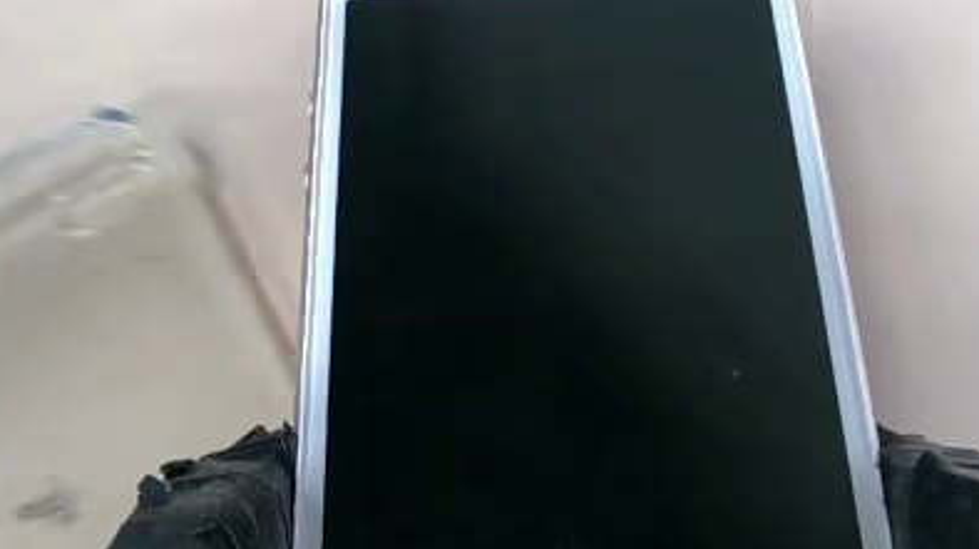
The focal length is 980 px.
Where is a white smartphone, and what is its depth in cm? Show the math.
Position in the image: (590, 435)
Edge pixels: (298, 441), (874, 431)
Span in the image = sqrt((874 - 298)**2 + (441 - 431)**2) = 576 px
True span ~ 5.5 cm
Depth = focal length * true span / span in the image = 980 * 5.5 / 576 = 9.4 cm
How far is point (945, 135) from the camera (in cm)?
13.6
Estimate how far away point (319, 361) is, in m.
0.099
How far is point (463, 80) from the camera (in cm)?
11.3
